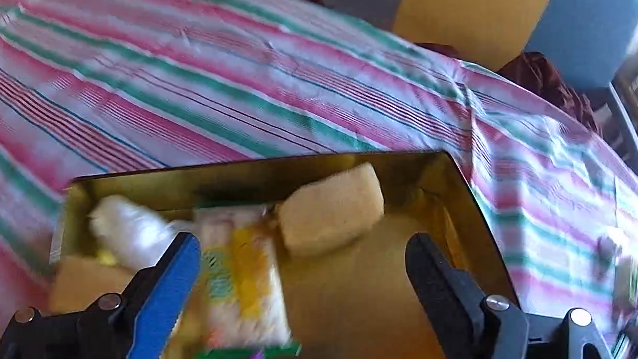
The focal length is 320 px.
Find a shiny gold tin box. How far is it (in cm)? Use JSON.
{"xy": [467, 201], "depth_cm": 21.6}
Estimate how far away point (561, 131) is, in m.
0.396
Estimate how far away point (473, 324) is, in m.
0.064
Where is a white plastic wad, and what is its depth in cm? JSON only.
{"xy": [131, 227], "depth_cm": 16.8}
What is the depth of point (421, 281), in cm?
9.4
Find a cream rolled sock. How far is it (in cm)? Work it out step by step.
Position in the image: (336, 206)
Opposite edges: (318, 180), (344, 247)
Apparent size = sqrt((344 - 318)^2 + (247 - 180)^2) = 72 px
Physical size ≈ 4.5 cm
Depth = focal length * physical size / apparent size = 320 * 4.5 / 72 = 20.0 cm
